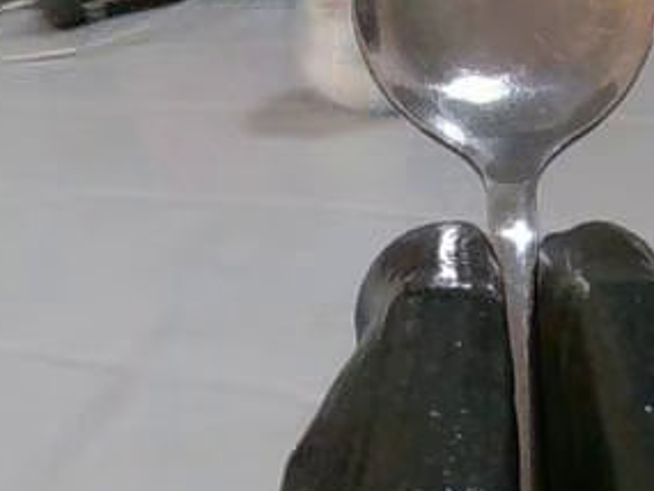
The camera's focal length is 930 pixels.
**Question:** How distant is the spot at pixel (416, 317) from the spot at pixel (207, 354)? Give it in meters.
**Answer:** Best guess: 0.239 m.

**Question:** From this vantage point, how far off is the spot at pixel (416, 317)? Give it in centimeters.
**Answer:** Maybe 7.6 cm.

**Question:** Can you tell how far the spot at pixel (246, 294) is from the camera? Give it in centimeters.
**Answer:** Depth: 34.2 cm.

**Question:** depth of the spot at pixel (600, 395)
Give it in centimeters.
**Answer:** The depth is 6.4 cm.

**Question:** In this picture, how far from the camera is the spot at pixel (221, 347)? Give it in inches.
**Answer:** Estimated at 12.3 in.

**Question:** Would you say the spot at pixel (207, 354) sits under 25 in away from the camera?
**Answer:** Yes

